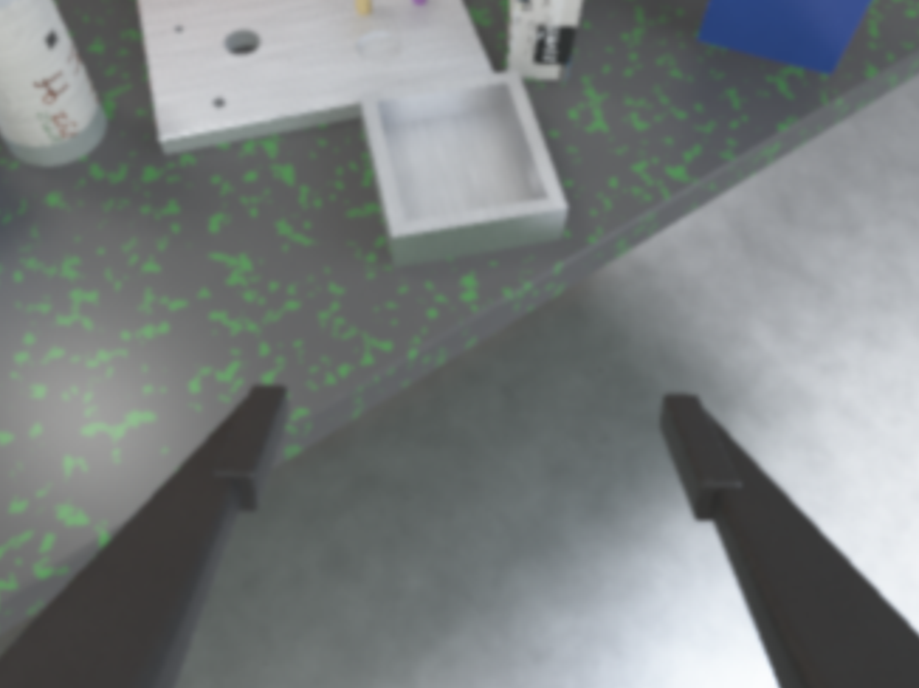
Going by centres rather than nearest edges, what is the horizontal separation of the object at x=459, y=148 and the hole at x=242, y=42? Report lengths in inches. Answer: Around 6 in
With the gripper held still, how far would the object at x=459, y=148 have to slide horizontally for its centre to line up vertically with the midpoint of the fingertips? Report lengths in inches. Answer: Around 9 in
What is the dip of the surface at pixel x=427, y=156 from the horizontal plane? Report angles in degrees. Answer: Around 0°
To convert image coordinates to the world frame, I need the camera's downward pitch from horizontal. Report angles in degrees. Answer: Around 61°
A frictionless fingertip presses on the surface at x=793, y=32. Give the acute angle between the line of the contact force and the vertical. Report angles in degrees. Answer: Around 90°
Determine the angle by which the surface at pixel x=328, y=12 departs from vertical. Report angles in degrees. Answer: Around 90°
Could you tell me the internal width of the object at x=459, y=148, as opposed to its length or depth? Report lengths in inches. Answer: Around 3 in
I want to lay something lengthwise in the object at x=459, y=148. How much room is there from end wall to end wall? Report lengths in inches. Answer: Around 3 in
